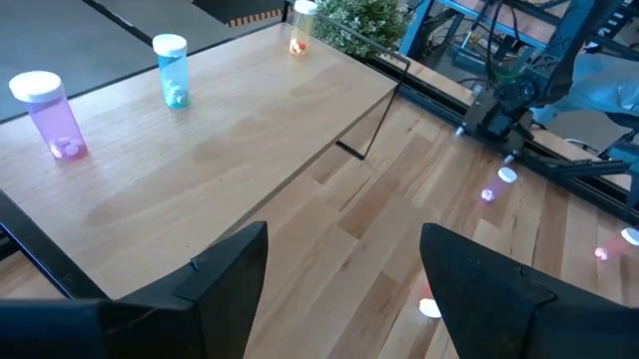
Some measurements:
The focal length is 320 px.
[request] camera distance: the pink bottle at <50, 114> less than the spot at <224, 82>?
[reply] Yes.
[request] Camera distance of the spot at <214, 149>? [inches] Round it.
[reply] Approx. 11 in.
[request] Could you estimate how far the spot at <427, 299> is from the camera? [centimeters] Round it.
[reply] Approx. 40 cm.
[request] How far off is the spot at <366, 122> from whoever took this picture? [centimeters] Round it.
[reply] Approx. 61 cm.
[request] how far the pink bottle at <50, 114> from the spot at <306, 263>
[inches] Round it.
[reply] Approx. 11 in.
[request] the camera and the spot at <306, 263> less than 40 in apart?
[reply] Yes.
